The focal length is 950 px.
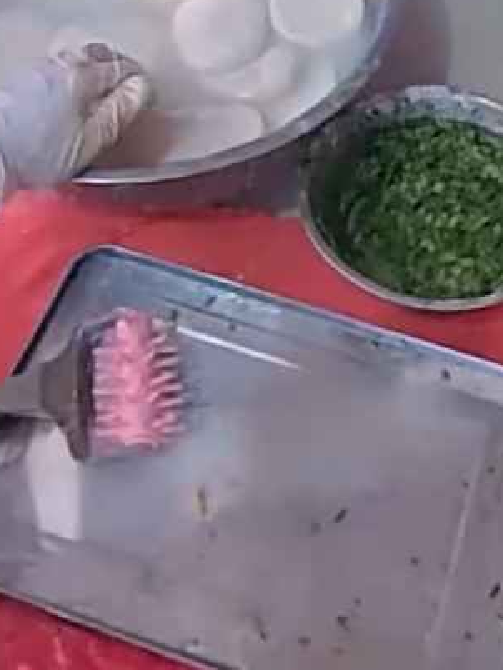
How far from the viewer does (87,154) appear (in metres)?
0.605

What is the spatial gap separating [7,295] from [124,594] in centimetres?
23.2

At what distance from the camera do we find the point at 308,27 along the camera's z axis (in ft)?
2.366

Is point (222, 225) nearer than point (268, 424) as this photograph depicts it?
No

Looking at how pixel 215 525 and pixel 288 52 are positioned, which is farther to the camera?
pixel 288 52

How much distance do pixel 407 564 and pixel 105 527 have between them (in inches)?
7.24

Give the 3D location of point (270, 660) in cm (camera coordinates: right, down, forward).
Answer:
(1.2, 17.7, 54.9)

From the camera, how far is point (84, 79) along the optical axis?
1.979 ft

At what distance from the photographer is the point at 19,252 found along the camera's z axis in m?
0.714

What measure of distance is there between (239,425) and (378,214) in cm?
18.3

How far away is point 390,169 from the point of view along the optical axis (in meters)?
0.687

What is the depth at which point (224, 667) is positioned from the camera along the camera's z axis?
0.550 meters

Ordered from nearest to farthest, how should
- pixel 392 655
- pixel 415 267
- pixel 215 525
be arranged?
pixel 392 655 < pixel 215 525 < pixel 415 267

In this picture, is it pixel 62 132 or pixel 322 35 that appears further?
pixel 322 35

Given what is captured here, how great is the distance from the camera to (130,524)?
609mm

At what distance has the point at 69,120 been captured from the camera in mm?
570

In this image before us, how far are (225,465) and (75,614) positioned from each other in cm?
12.0

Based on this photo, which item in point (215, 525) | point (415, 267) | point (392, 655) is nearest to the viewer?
point (392, 655)

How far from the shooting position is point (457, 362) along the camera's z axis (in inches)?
25.16

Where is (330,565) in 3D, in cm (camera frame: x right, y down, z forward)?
(4.8, 13.5, 57.9)

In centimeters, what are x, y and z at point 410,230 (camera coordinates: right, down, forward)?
(11.2, -7.3, 66.3)

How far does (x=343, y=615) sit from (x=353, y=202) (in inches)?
11.49

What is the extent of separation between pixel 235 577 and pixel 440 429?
156 millimetres
